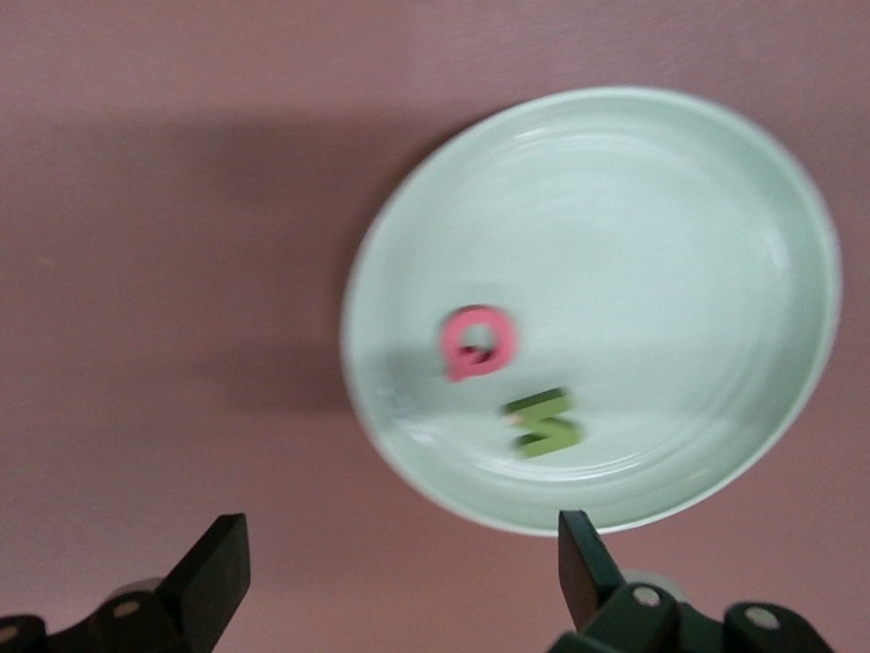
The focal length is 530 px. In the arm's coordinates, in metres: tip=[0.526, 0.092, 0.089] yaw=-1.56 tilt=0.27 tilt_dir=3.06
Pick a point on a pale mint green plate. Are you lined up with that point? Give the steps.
Pale mint green plate: at (650, 238)
Spot straight below the gripper: (416, 390)
Gap right in the image ≈ 0.100 m
Gap up in the image ≈ 0.068 m
Image right, in the arm's axes = (cos(yaw), sin(yaw)) = (cos(-1.56), sin(-1.56)) = (0.011, -1.000)
Image up, in the arm's axes = (-sin(yaw), cos(yaw)) = (1.000, 0.011)
Move = gap right * image right + gap up * image up = 0.100 * (0.011, -1.000) + 0.068 * (1.000, 0.011) = (0.069, -0.099) m
New position = tip + move = (0.526, 0.092) + (0.069, -0.099) = (0.595, -0.007) m
Length of the move = sqrt(0.069^2 + (-0.099)^2) = 0.121 m
Lined up (within 0.02 m)? 0.121 >= 0.02, so no
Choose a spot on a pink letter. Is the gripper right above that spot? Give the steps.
Pink letter: at (466, 361)
Spot straight below the gripper: (416, 390)
Gap right in the image ≈ 0.023 m
Gap up in the image ≈ 0.015 m
Image right, in the arm's axes = (cos(yaw), sin(yaw)) = (cos(-1.56), sin(-1.56)) = (0.011, -1.000)
Image up, in the arm's axes = (-sin(yaw), cos(yaw)) = (1.000, 0.011)
Move = gap right * image right + gap up * image up = 0.023 * (0.011, -1.000) + 0.015 * (1.000, 0.011) = (0.015, -0.023) m
New position = tip + move = (0.526, 0.092) + (0.015, -0.023) = (0.541, 0.069) m
Length of the move = sqrt(0.015^2 + (-0.023)^2) = 0.027 m
Lined up (within 0.02 m)? 0.027 >= 0.02, so no
